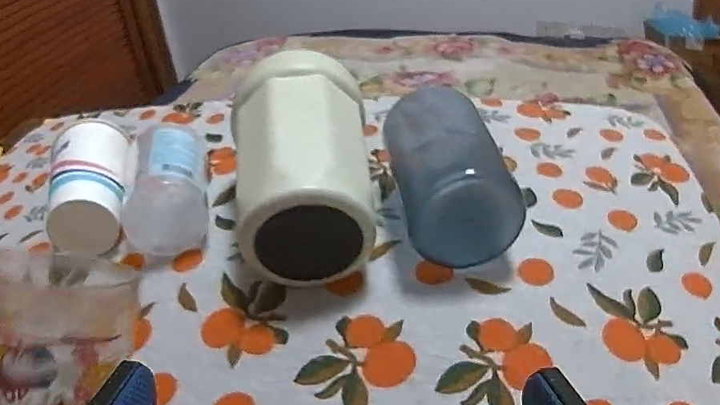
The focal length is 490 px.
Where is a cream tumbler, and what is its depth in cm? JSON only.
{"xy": [305, 197], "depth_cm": 22.4}
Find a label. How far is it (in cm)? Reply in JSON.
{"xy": [176, 150], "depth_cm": 30.4}
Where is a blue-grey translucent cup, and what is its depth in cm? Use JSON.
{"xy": [461, 201], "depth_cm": 23.3}
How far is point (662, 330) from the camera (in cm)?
21.0
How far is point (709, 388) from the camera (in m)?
0.177
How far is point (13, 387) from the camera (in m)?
0.129
